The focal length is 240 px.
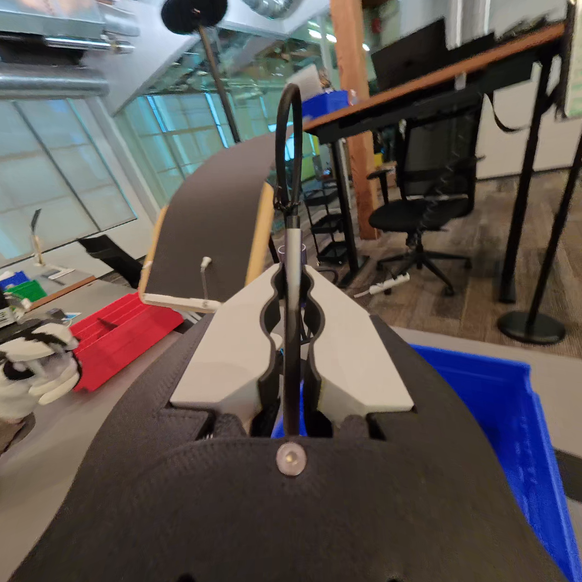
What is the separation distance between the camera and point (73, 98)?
4027 mm

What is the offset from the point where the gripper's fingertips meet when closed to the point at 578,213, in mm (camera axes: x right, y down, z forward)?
(2424, -637, 1904)

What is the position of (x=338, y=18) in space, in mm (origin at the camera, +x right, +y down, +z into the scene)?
(371, -2129, 1911)

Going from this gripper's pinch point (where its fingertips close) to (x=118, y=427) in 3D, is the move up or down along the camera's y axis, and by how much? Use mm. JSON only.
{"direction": "down", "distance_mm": 48}

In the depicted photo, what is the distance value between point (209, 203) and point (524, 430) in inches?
21.45

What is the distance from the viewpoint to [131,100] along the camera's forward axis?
3.843m

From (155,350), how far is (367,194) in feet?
8.007

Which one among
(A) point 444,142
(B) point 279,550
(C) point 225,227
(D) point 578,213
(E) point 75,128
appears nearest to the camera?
(B) point 279,550

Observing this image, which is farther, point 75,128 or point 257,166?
point 75,128

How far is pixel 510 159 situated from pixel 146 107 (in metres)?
6.009

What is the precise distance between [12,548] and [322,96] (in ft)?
5.826

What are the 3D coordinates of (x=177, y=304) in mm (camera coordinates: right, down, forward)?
(-194, 23, 418)

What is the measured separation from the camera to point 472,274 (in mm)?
1746

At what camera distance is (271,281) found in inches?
4.50

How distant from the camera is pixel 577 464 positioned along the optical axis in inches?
9.67

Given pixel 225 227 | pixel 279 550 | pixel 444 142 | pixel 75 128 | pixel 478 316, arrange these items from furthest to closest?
pixel 75 128 → pixel 444 142 → pixel 478 316 → pixel 225 227 → pixel 279 550

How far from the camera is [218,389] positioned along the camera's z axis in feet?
0.219

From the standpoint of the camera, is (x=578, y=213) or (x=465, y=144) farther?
(x=578, y=213)

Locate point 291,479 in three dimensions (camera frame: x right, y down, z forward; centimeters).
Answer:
(0.0, 3.6, 4.7)

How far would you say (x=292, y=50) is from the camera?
3.887 meters

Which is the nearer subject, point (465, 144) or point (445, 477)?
point (445, 477)

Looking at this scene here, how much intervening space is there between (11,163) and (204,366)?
581.8 cm

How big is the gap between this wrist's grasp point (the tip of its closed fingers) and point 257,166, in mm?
370

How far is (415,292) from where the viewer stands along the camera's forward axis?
5.706 feet

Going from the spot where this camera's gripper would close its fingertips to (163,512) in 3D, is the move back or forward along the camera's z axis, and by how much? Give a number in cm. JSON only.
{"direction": "back", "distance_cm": 11.0}

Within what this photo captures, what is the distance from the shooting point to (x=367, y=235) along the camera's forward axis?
273.0cm

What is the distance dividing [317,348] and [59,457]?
0.616 meters
